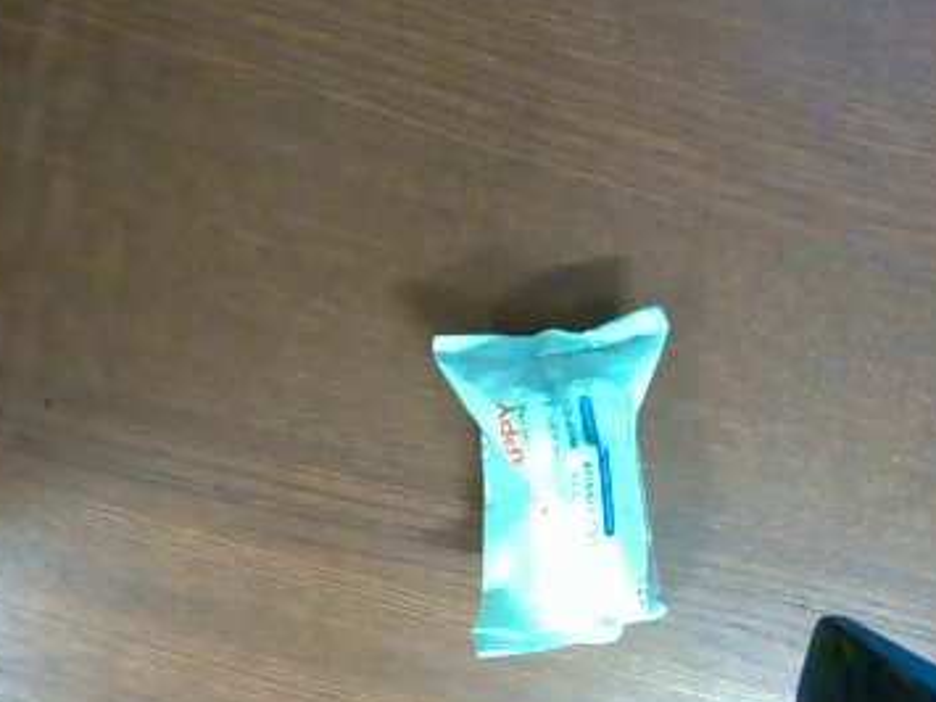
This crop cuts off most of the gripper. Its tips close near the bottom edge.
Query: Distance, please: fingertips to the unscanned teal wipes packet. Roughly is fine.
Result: 9 inches.
